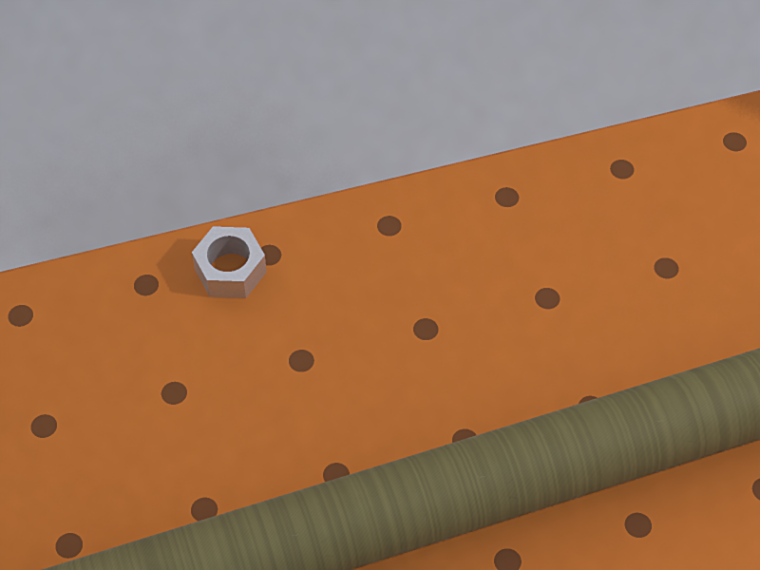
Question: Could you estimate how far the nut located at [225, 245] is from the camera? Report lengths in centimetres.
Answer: Close to 52.1 cm.

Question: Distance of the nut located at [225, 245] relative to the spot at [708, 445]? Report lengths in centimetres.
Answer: They're about 15.8 cm apart.

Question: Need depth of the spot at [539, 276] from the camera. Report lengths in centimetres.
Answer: Approximately 52.1 cm.

